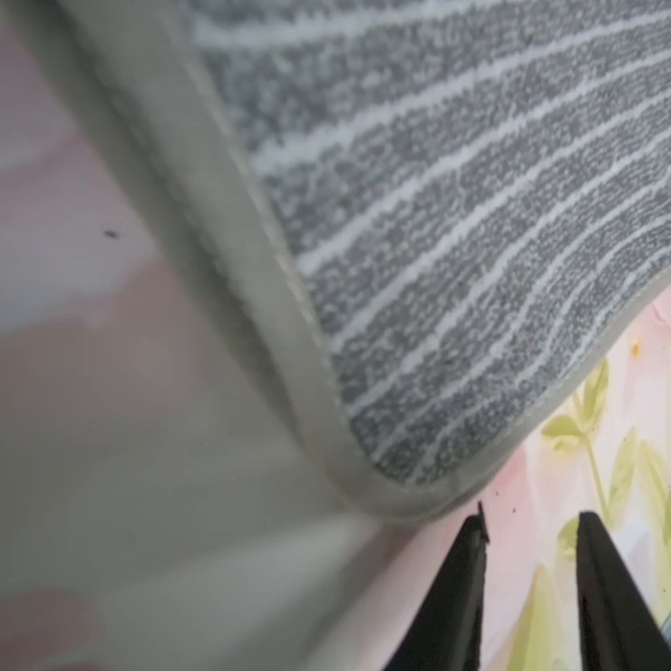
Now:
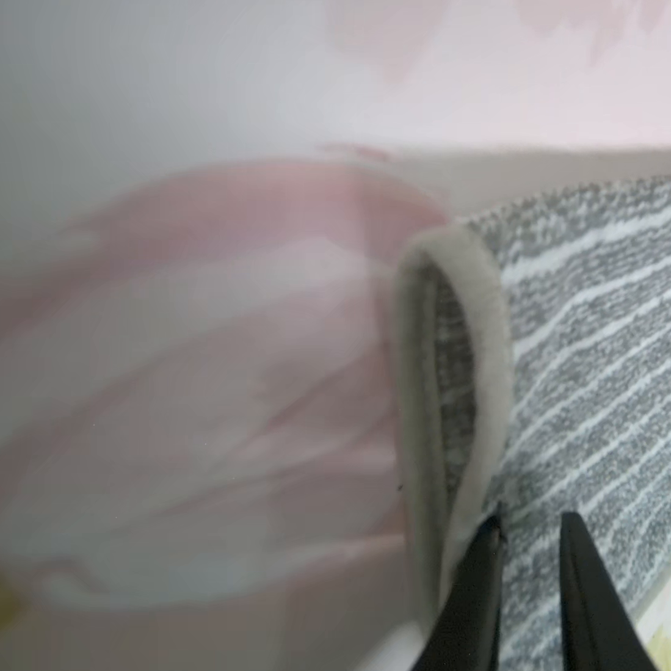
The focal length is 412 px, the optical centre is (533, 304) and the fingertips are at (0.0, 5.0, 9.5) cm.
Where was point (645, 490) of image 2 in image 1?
[554, 263]
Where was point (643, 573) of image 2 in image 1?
[567, 352]
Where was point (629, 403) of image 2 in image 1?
[505, 147]
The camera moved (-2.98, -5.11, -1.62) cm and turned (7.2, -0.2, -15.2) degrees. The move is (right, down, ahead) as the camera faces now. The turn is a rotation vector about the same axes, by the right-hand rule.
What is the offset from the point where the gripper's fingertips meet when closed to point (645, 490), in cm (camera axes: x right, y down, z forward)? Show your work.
Same point in image 1: (554, 263)
Lens distortion: small
Corrected for the turn = (554, 263) rotated by (-7.2, 0.2, 15.2) degrees = (559, 321)
Parallax in y = 321 - 490 = -169 px
Pixels from centre = 321 - 304 = 17 px
Depth = (focal length * move down - pixels from centre * move ahead) / parallax = (412 * (-5.11) - 17 * (-1.62)) / (-169) = (-2105.32 - (-27.54)) / (-169) = -2077.78 / (-169) = 12.3 cm
Right of the camera ~ 3.3 cm
Down from the camera ~ 5.2 cm
Offset = (right, down, depth) - fingertips = (3.3, 5.2, 12.3) - (0.0, 5.0, 9.5) = (3.3, 0.2, 2.8) cm
Would closing now pinch that exact spot? no
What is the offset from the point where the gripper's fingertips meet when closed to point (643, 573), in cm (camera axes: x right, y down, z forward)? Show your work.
Same point in image 1: (567, 352)
Lens distortion: small, but non-square pixels can throw off triangulation
Estimated depth ~ 14.2 cm
Right of the camera ~ 3.8 cm
Down from the camera ~ 8.7 cm
Offset = (right, down, depth) - fingertips = (3.8, 8.7, 14.2) - (0.0, 5.0, 9.5) = (3.8, 3.7, 4.7) cm
Would closing now pinch that exact spot? no
